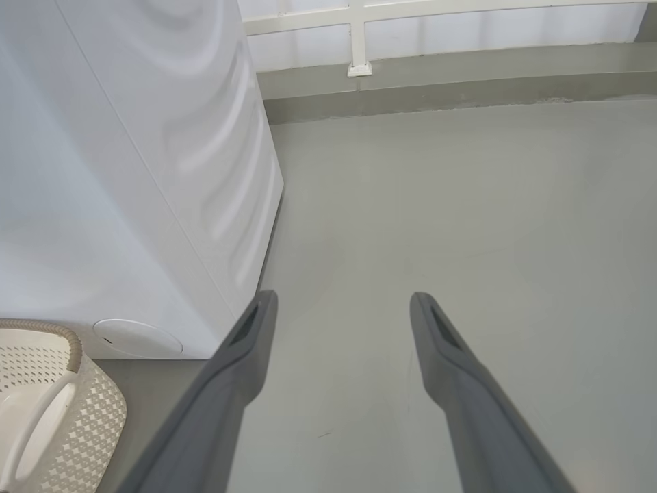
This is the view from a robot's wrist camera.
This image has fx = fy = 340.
(1) Estimate the real-world distance between pixel (140, 191) and pixel (370, 194).
a) 0.444 m b) 0.874 m
Solution: a
(2) Which sits in front relative to the camera, pixel (135, 279) or pixel (585, 81)?
a) pixel (135, 279) b) pixel (585, 81)
Solution: a
(3) i need the depth for pixel (652, 346)
a) 0.368 m b) 0.581 m
Solution: a
(4) Work out whether pixel (438, 175) or pixel (423, 246) is the more distant one.
a) pixel (438, 175) b) pixel (423, 246)
Solution: a
(5) Which is the more distant of pixel (140, 191) and pixel (370, 194)?
a) pixel (370, 194) b) pixel (140, 191)
Solution: a
